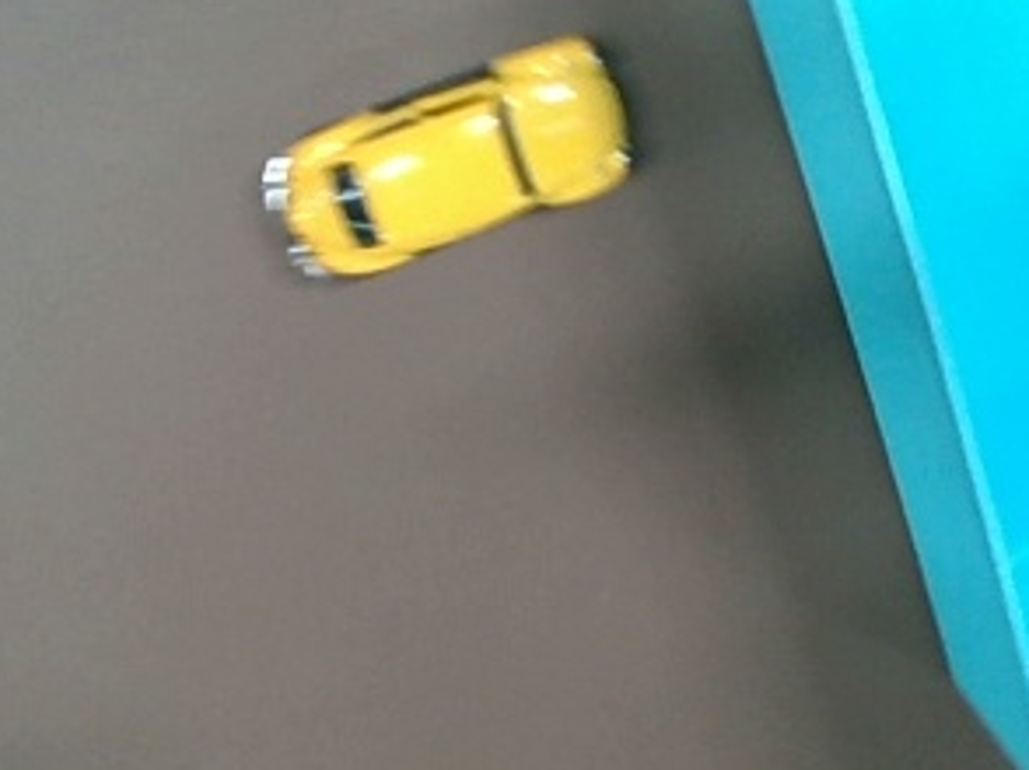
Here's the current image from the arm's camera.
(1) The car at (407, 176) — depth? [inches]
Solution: 16.3
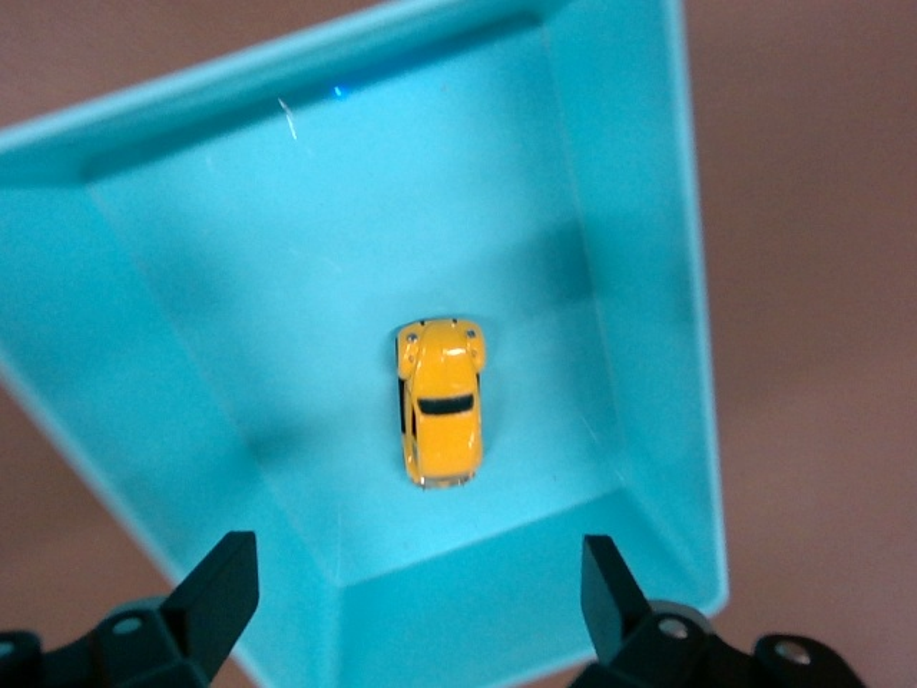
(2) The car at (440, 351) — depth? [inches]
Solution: 11.7
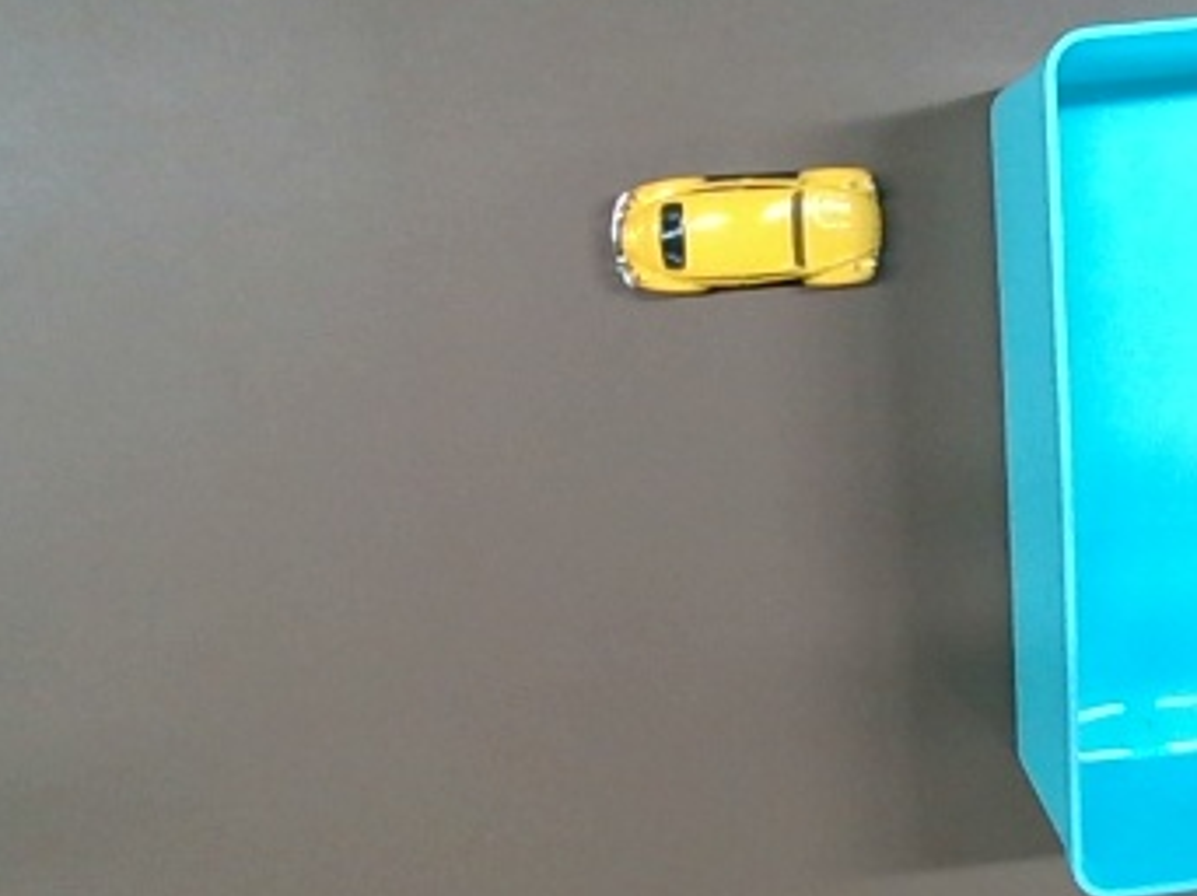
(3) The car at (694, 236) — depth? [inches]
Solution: 21.9
